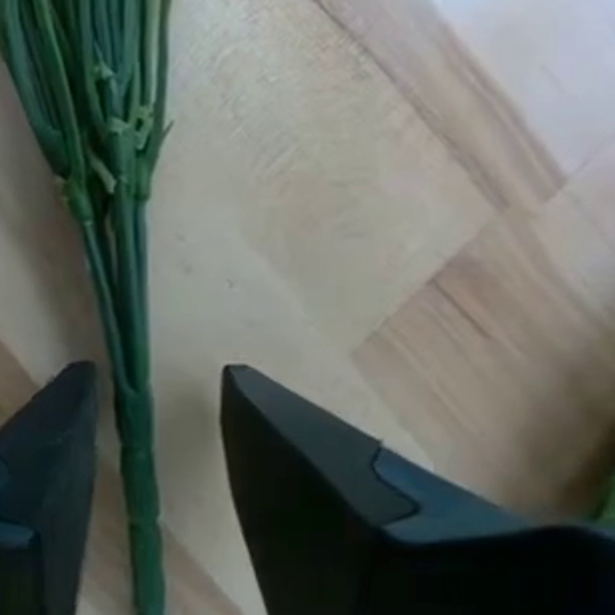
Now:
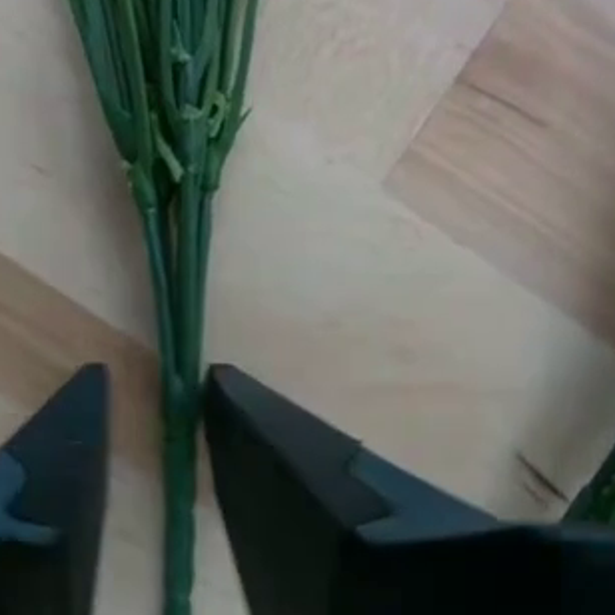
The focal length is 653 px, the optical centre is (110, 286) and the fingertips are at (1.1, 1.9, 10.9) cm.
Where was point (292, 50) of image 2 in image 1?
[287, 212]
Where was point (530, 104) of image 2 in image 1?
[482, 318]
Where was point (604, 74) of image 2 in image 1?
[545, 311]
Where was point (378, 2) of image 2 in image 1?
[378, 196]
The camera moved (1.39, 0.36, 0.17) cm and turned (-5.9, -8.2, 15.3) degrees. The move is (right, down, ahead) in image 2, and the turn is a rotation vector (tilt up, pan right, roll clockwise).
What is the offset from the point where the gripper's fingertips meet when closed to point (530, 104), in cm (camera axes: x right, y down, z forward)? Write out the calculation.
Match in image 1: (482, 318)
Lens distortion: small
Without the rotation = (482, 318) rotated by (5.9, 8.2, -15.3) degrees = (606, 128)
Shift in x = 606 - 530 = 76 px
Pixels from centre = 606 - 110 = 496 px
Depth = (focal length · move right - pixels from centre · move ahead) / shift = (653 · 1.39 - 496 · 0.17) / 76 = (907.67 - 84.32) / 76 = 823.35 / 76 = 10.8 cm
Right of the camera = (x - centre x) · depth / focal length = (530 - 110) · 10.8 / 653 = 6.9 cm
Down from the camera = (y - centre y) · depth / focal length = (104 - 286) · 10.8 / 653 = -3.0 cm
From the fingertips = (right, down, depth) - fingertips = (6.9, -3.0, 10.8) - (1.1, 1.9, 10.9) = (5.8, -4.9, -0.1) cm
If I closed now, would that point be between the fingertips? no
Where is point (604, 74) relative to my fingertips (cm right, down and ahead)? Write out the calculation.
Match in image 1: (545, 311)
Lens distortion: small
Without the rotation = (545, 311) rotated by (5.9, 8.2, -15.3) degrees = (681, 99)
Shift in x = 681 - 604 = 77 px
Pixels from centre = 681 - 110 = 571 px
Depth = (focal length · move right - pixels from centre · move ahead) / shift = (653 · 1.39 - 571 · 0.17) / 77 = (907.67 - 97.07) / 77 = 810.6 / 77 = 10.5 cm
Right of the camera ≈ 8.1 cm
Down from the camera ≈ -3.5 cm
From the fingertips = (right, down, depth) - fingertips = (8.1, -3.5, 10.5) - (1.1, 1.9, 10.9) = (7.0, -5.4, -0.4) cm
If I closed now, would that point be between the fingertips? no
